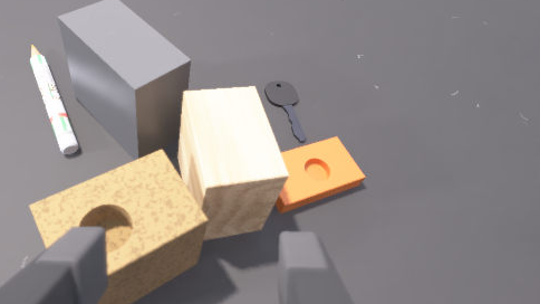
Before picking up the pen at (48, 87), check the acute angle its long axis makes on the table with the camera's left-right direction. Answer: 58°.
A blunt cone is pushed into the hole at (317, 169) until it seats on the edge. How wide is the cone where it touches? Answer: 0.7 in.
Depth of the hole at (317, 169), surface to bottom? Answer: 0.2 in.
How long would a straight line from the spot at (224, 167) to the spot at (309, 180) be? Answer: 3.3 in.
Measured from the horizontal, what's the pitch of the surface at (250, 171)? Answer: 0°.
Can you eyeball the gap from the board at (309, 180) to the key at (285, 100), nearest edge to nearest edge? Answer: 0.3 in.
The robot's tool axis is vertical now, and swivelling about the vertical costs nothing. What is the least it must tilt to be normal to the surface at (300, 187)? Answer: 0°.
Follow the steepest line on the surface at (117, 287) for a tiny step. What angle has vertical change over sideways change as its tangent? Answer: 90°.
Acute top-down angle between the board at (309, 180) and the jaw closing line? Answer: 26°.
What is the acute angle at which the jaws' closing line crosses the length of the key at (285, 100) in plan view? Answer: 74°.
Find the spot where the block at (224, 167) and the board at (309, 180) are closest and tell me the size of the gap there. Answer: 0.4 in.
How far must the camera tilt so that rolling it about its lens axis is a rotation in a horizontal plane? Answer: 38°.
